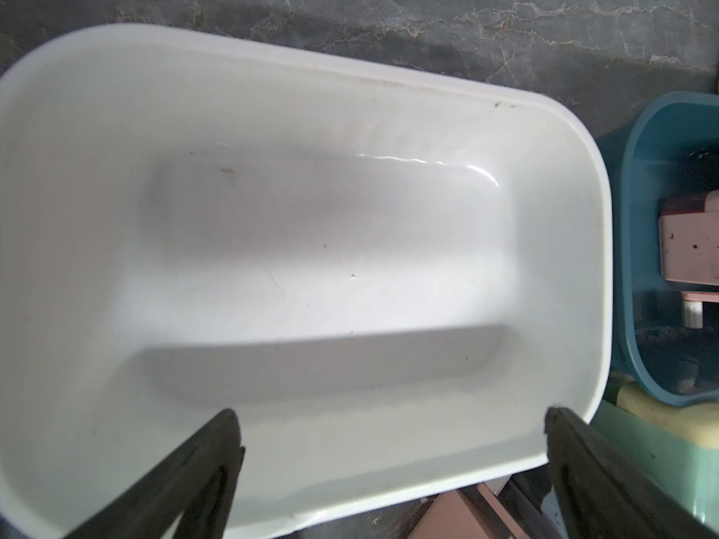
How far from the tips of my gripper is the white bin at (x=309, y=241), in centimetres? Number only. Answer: 10.8
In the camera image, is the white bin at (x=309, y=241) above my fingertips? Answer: yes
